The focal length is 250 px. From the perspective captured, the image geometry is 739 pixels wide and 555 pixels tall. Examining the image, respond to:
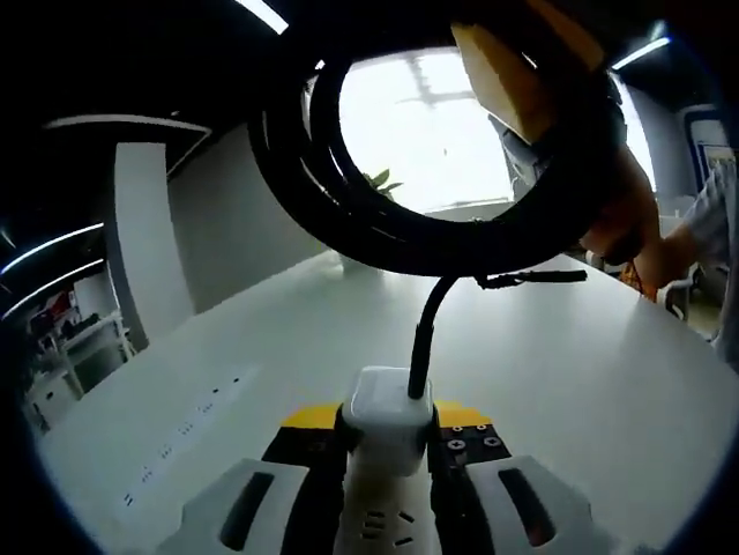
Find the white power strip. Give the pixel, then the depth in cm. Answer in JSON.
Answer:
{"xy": [387, 426], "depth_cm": 8.5}

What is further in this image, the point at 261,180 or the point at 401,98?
the point at 261,180

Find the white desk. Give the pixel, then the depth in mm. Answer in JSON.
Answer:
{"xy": [554, 370], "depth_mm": 172}

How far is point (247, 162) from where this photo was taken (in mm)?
2091

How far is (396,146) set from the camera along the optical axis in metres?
1.950

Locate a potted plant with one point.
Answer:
(375, 185)

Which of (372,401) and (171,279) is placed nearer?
(372,401)

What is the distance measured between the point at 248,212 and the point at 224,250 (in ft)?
1.983

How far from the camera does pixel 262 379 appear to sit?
26.9cm

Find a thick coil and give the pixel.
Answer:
(346, 214)

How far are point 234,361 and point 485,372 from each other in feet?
1.170

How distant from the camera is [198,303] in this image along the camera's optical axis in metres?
2.529

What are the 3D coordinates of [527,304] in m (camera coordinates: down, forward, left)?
(0.017, 0.307, -0.210)

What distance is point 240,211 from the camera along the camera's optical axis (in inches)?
89.85

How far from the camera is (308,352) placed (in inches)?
12.62

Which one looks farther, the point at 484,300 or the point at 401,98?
the point at 401,98

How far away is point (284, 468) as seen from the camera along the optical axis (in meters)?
0.055

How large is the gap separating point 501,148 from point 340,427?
8.009 feet

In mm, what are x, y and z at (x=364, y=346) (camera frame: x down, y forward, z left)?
(69, 308, 21)

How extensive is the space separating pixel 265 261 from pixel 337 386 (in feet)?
8.324

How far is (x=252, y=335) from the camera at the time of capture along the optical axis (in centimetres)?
42.7
